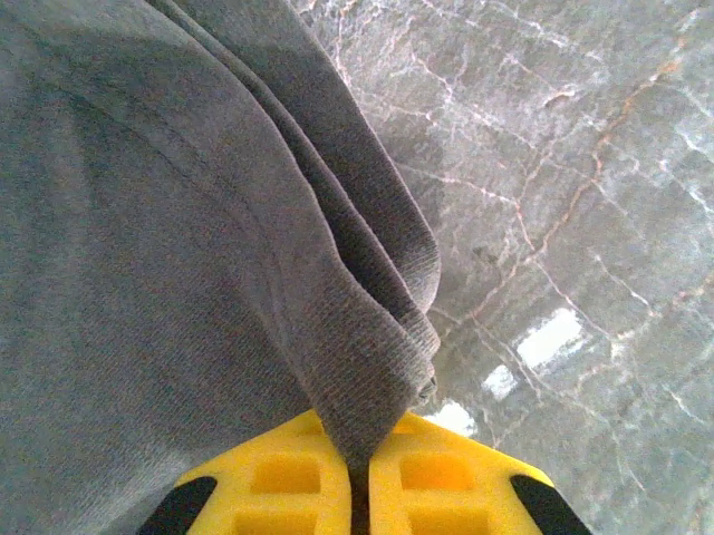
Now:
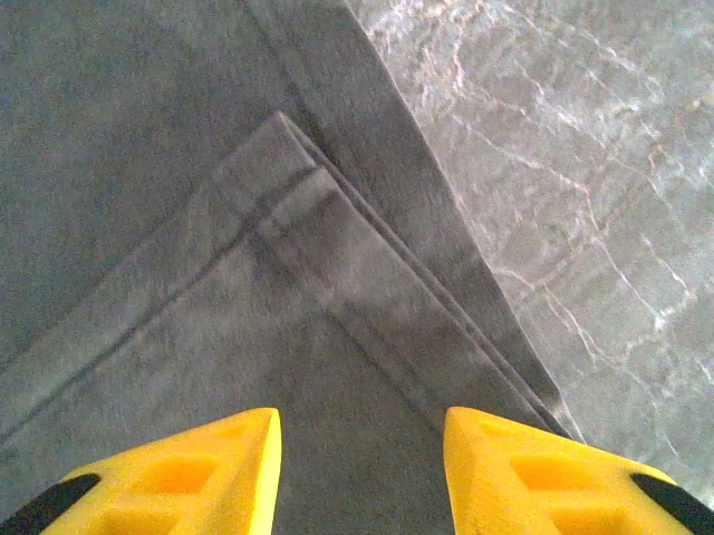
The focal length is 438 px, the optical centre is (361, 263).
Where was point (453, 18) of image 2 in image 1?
[328, 10]
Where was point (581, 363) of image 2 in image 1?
[525, 400]
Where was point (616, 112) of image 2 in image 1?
[547, 102]
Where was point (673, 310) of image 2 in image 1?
[633, 332]
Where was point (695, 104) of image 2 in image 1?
[651, 79]
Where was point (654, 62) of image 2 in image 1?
[594, 32]
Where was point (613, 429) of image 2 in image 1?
[565, 467]
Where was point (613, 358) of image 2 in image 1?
[561, 392]
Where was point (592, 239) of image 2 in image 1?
[527, 260]
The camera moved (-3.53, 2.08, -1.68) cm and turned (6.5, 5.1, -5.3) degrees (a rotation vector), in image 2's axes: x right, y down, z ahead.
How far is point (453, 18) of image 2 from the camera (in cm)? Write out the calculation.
In image 1: (328, 10)
Lens distortion: small
With the camera's turn undone = (328, 10) rotated by (-6.5, -5.1, 5.3) degrees = (312, 67)
Parallax in x = 312 - 453 = -141 px
Pixels from centre = 312 - 361 = -49 px
Depth = (focal length × move right - pixels from centre × move ahead) / parallax = (438 × (-3.53) - (-49) × (-1.68)) / (-141) = (-1546.14 - 82.32) / (-141) = -1628.46 / (-141) = 11.5 cm
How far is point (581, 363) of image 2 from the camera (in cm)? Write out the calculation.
In image 1: (525, 400)
Lens distortion: small
With the camera's turn undone = (525, 400) rotated by (-6.5, -5.1, 5.3) degrees = (472, 465)
Parallax in x = 472 - 581 = -109 px
Pixels from centre = 472 - 361 = 111 px
Depth = (focal length × move right - pixels from centre × move ahead) / parallax = (438 × (-3.53) - 111 × (-1.68)) / (-109) = (-1546.14 - (-186.48)) / (-109) = -1359.66 / (-109) = 12.5 cm
